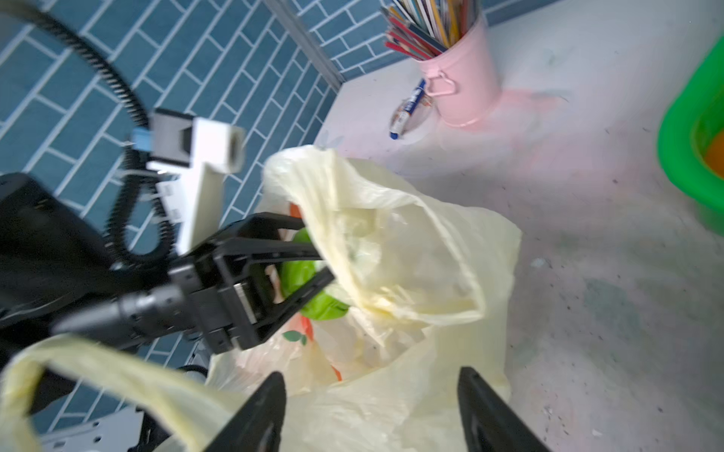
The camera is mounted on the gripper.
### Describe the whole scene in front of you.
A black robot gripper reaches into an open, cream-coloured bag and is at a bright green object inside it. The bag sits on a worn, pale grey surface beside a wall of blue-grey tiles. Behind it are a pink bucket of pencils and a blue and white pen-like item, and part of a green container shows at the right edge.

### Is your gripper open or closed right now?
Partly open, around a green object

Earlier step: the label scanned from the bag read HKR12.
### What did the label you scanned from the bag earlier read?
HKR12

### In this picture, the point seen at [302, 274] is left of the gripper or right?
Left.

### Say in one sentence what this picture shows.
A robot gripper is reaching into a cream-coloured bag on a pale grey surface, with a pink bucket of pencils behind it.

### Is the point seen at [302, 274] still farther away than 4 in along the line the tool tip is pointing? Return a boolean.
False

